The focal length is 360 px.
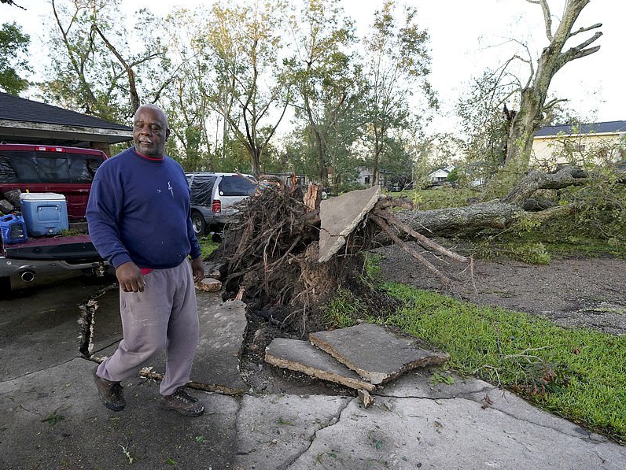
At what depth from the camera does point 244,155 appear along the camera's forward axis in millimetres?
32420

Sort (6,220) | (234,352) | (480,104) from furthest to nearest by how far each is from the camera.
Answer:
1. (480,104)
2. (6,220)
3. (234,352)

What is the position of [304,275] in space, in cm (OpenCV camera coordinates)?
(-9, 45, 395)

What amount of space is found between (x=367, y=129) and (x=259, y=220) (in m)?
25.1

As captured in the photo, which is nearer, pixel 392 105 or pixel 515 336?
pixel 515 336

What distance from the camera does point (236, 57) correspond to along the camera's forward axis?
22431 mm

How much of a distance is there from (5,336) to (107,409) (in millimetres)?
1992

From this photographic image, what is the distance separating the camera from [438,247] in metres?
2.96

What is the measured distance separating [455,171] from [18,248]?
887cm

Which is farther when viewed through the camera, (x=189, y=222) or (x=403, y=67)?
(x=403, y=67)

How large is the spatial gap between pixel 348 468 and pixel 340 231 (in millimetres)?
1812

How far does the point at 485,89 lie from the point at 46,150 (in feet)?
56.6

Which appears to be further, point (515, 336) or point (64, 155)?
point (64, 155)

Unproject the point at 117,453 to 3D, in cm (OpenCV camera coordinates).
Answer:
(-107, 120, 199)

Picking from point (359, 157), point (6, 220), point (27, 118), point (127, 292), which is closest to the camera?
point (127, 292)

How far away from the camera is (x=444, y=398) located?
2514mm

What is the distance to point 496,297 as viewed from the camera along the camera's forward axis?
4.81m

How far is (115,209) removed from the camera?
2043mm

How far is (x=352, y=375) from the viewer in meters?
2.67

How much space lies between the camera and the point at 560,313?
13.8ft

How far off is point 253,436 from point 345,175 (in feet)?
88.7

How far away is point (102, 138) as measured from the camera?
9325 mm

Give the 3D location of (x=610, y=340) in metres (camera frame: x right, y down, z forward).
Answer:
(2.90, 1.02, 3.41)
